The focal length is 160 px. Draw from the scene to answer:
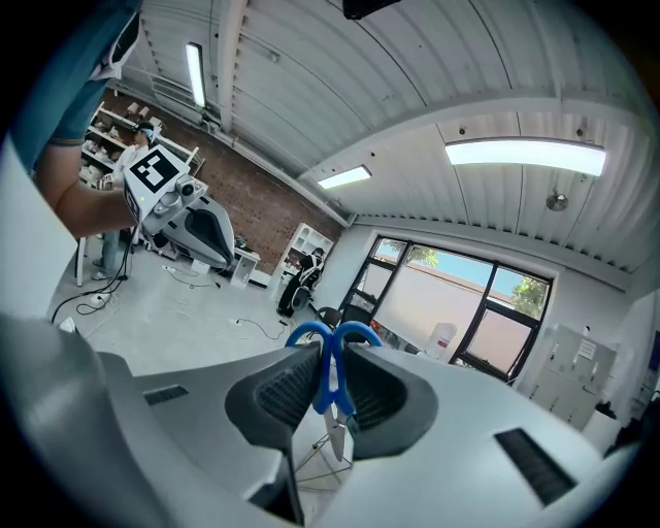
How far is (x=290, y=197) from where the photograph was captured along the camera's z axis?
4.14m

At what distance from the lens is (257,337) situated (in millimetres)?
2071

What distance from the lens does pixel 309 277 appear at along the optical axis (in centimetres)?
312.1

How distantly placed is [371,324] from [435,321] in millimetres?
1420

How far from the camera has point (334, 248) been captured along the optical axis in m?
5.18

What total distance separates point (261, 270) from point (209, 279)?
4.849 feet

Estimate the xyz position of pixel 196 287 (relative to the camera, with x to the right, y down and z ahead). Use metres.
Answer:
(-2.466, 0.421, 2.313)

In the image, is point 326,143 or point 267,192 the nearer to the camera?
point 326,143

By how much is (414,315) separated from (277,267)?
3593mm

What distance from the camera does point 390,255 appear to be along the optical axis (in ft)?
13.01

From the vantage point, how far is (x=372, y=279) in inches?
160.67

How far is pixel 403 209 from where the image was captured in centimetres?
317.4

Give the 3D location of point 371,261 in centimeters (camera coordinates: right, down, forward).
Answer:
(111.1, -7.4, 428.0)

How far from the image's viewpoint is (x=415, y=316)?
2906 mm

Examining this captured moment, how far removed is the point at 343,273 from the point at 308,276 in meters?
1.55

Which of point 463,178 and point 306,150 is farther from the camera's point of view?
point 306,150

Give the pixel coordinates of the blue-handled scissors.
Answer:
(330, 385)

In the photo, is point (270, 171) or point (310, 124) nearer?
point (310, 124)
